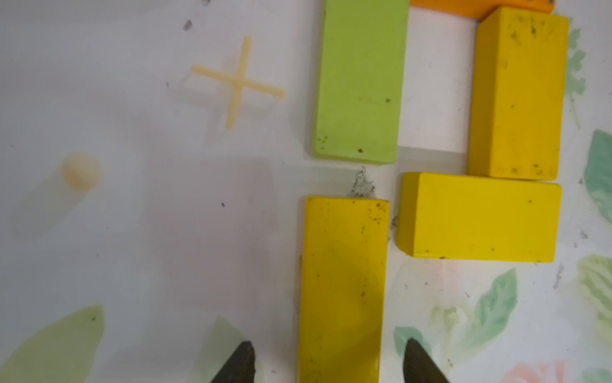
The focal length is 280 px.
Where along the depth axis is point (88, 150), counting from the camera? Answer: Roughly 0.108 meters.
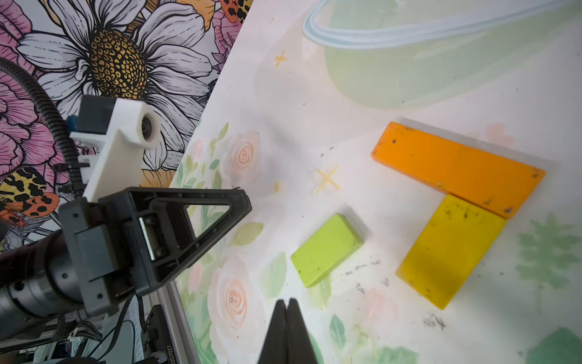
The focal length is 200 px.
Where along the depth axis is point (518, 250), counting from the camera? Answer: Roughly 0.115 meters.
